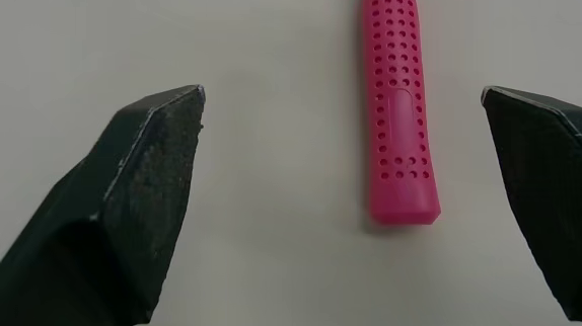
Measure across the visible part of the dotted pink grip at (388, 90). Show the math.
Physical size ≈ 2.0 cm
Edges: (366, 92), (423, 89)
Apparent size = √((423 - 366)² + (92 - 89)²) = 57 px
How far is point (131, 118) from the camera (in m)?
0.07
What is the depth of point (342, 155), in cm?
14.1
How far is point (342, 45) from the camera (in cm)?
15.7
